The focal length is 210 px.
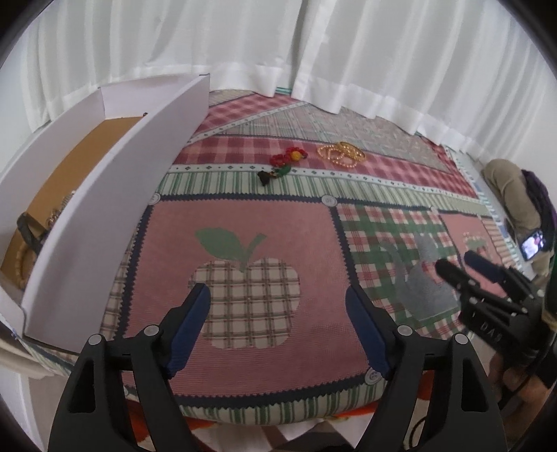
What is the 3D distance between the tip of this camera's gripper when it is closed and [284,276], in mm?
92

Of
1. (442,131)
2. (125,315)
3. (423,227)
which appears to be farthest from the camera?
(442,131)

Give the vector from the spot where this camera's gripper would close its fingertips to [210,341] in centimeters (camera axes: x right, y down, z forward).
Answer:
(-5.9, 6.6, 3.7)

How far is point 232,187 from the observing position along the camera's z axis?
0.936ft

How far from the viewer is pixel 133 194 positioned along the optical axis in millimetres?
204

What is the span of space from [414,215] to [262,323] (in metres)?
0.311

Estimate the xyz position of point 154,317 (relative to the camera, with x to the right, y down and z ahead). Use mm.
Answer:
(-118, 84, 171)

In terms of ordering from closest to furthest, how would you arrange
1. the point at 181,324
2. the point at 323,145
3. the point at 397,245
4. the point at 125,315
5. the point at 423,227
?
1. the point at 181,324
2. the point at 125,315
3. the point at 397,245
4. the point at 423,227
5. the point at 323,145

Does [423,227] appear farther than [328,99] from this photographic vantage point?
No

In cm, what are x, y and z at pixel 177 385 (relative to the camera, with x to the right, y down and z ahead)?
(-8.7, 13.6, 13.7)

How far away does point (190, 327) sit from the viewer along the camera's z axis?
0.082 m

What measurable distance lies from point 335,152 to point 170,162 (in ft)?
0.974

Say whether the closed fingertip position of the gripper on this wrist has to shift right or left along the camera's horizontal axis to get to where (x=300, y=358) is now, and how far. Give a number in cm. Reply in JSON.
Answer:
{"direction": "right", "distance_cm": 2.2}

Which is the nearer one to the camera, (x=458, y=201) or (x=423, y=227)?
(x=423, y=227)

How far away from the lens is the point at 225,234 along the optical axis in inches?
9.43

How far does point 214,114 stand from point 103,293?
1.356 ft

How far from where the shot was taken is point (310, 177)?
0.328 meters

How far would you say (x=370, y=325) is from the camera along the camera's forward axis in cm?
7.8

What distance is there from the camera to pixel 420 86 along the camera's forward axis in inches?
18.13

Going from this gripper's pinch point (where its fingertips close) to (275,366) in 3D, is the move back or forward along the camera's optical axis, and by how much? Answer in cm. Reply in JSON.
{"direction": "forward", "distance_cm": 3.3}

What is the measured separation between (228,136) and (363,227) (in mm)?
281

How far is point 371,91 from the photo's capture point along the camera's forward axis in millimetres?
504

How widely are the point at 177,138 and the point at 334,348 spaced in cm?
35.3

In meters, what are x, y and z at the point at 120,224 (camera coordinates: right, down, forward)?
(-0.167, -0.006, 0.186)

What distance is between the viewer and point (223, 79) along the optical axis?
0.494m

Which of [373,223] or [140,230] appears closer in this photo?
[140,230]

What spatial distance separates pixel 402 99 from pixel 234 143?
0.603 metres
